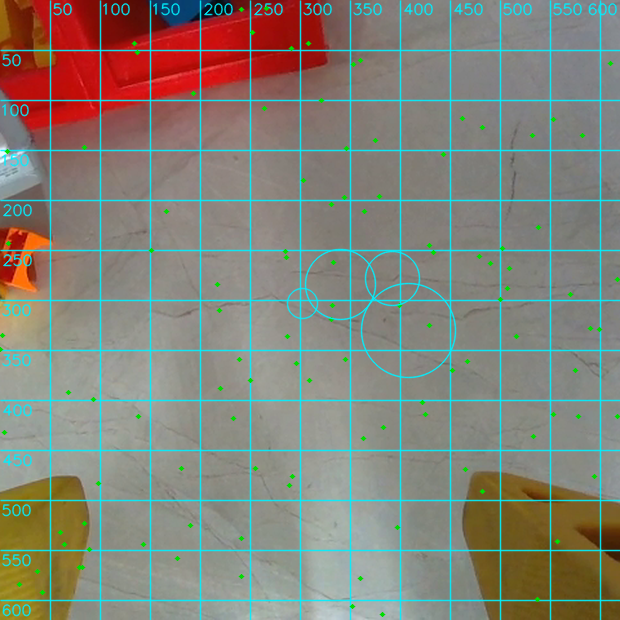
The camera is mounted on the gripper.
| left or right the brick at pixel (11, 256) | Left |
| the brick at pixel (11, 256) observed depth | 28.2 cm |
